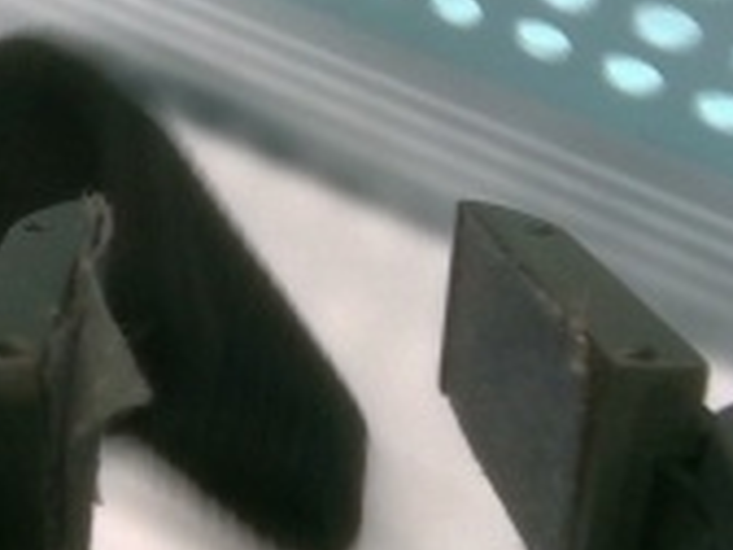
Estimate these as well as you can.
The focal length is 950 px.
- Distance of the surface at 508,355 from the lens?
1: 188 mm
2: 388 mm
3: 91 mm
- 3
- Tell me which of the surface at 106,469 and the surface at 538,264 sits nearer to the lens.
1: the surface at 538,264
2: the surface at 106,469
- 1
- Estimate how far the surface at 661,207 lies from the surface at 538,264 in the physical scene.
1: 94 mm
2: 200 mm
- 1
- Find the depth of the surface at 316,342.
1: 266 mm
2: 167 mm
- 2
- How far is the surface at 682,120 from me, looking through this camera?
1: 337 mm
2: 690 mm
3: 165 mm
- 3
